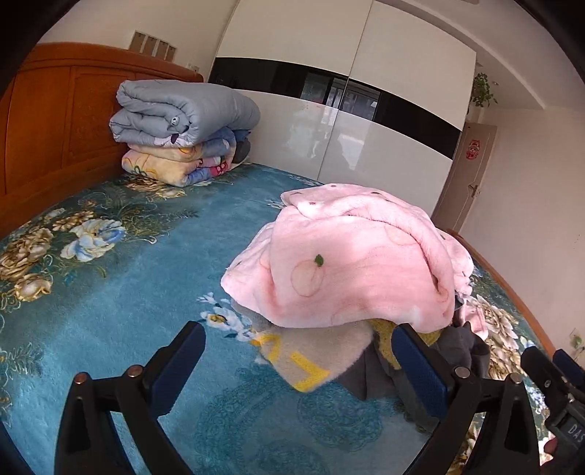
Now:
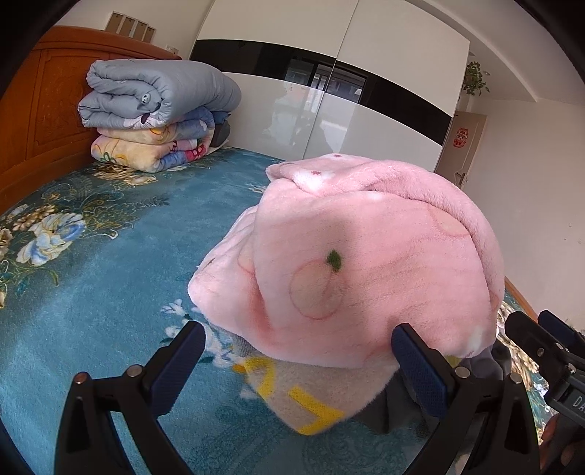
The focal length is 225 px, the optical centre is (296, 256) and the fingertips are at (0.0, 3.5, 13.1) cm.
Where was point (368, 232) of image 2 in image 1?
[341, 243]
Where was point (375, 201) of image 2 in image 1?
[347, 222]
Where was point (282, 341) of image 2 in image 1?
[284, 312]
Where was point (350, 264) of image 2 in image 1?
[328, 262]
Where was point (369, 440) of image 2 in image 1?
[352, 405]
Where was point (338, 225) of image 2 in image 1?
[323, 238]
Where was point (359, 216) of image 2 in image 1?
[336, 232]
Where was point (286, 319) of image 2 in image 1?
[288, 297]
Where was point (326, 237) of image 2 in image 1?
[315, 245]
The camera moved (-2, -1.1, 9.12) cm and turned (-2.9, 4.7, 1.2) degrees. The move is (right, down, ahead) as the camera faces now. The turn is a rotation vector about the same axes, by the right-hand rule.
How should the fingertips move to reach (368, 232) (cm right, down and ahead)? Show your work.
Match in image 1: (341, 243)
Lens distortion: small
With the camera's turn undone = (341, 243) rotated by (2.9, -4.7, -1.2) degrees = (322, 231)
Parallax in x = 322 - 368 = -46 px
Pixels from centre = 322 - 296 = 26 px
Depth = (focal length · move right - pixels from centre · move ahead) / parallax = (225 · (-2) - 26 · 9.12) / (-46) = (-450 - 237.12) / (-46) = -687.12 / (-46) = 14.9 cm
Right of the camera = (x - centre x) · depth / focal length = (368 - 296) · 14.9 / 225 = 4.8 cm
Down from the camera = (y - centre y) · depth / focal length = (232 - 256) · 14.9 / 225 = -1.6 cm
From the fingertips = (right, down, depth) - fingertips = (4.8, -1.6, 14.9) - (0.0, 3.5, 13.1) = (4.8, -5.1, 1.8) cm
Between the fingers? no
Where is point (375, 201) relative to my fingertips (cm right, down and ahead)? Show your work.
Match in image 1: (347, 222)
Lens distortion: small
With the camera's turn undone = (347, 222) rotated by (2.9, -4.7, -1.2) degrees = (327, 210)
Parallax in x = 327 - 375 = -48 px
Pixels from centre = 327 - 296 = 31 px
Depth = (focal length · move right - pixels from centre · move ahead) / parallax = (225 · (-2) - 31 · 9.12) / (-48) = (-450 - 282.72) / (-48) = -732.72 / (-48) = 15.3 cm
Right of the camera ≈ 5.7 cm
Down from the camera ≈ -4.1 cm
From the fingertips = (right, down, depth) - fingertips = (5.7, -4.1, 15.3) - (0.0, 3.5, 13.1) = (5.7, -7.6, 2.2) cm
Between the fingers? no
